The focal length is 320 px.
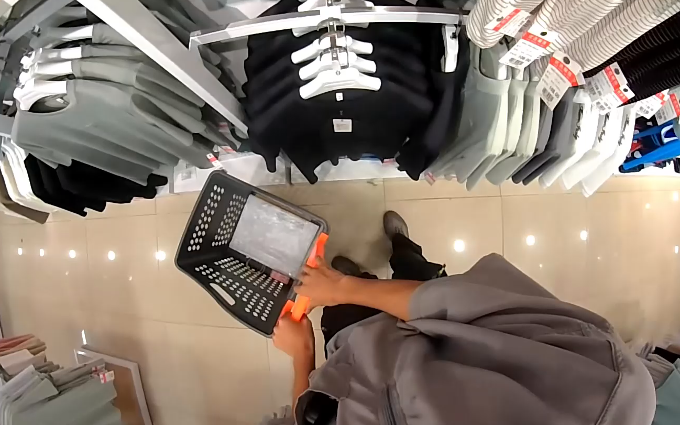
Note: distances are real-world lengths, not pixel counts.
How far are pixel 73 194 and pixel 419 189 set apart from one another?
1.44m

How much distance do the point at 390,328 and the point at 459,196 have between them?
1.20 meters

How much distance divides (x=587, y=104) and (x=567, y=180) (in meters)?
0.27

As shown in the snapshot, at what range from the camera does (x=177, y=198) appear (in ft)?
5.27

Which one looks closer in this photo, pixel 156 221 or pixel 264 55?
pixel 264 55

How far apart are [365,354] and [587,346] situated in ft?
1.04

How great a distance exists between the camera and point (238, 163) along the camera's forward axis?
1.39m

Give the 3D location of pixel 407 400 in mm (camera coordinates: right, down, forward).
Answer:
(67, 175, 262)

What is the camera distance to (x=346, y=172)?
143.1 centimetres

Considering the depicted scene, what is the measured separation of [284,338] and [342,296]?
17.0 cm

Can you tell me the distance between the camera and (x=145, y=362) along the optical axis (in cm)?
157.4

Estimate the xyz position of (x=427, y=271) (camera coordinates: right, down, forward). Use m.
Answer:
(0.335, 0.224, 1.190)

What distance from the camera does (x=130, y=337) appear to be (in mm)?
1699

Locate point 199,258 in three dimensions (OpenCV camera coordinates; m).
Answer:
(-0.544, 0.180, 1.165)

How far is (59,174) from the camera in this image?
73.4cm

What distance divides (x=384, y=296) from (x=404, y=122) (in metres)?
0.51

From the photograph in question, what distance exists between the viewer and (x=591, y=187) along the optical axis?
0.83 m

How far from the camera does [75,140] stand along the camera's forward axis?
0.65 meters

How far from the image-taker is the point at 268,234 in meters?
1.42
